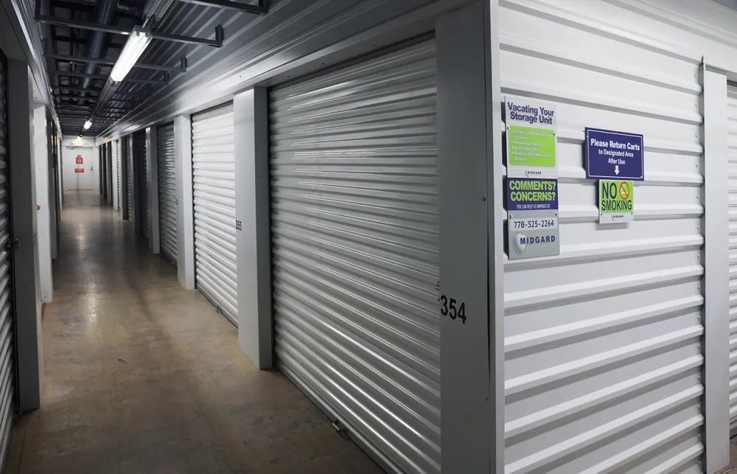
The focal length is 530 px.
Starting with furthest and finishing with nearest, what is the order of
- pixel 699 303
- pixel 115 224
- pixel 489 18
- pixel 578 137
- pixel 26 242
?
pixel 115 224 → pixel 26 242 → pixel 699 303 → pixel 578 137 → pixel 489 18

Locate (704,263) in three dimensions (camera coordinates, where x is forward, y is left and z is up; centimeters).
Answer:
(329, -209, -16)

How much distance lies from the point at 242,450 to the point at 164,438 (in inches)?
23.8

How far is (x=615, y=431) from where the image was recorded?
9.33 feet

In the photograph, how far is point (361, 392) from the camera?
360 cm

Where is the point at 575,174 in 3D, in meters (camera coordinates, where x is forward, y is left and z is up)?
(2.62, -1.02, 0.31)

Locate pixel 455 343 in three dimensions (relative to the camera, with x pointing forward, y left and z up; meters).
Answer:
(2.52, -0.41, -0.51)

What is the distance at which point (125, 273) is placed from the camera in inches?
363

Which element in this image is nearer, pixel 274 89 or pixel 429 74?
pixel 429 74

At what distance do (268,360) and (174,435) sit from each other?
131 centimetres

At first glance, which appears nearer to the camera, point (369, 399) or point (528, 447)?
point (528, 447)

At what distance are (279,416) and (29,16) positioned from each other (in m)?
3.56

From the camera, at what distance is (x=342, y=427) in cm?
379

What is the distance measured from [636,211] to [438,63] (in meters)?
1.40

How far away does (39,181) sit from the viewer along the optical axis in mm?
7312

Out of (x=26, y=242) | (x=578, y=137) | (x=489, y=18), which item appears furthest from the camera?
(x=26, y=242)

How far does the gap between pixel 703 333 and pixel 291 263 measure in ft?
10.0

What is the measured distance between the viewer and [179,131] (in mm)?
7848

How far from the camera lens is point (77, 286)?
8.25m

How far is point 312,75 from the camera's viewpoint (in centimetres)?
404

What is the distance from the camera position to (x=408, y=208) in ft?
9.93

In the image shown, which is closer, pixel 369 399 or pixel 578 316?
pixel 578 316

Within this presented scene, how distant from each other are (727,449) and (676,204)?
1690 mm
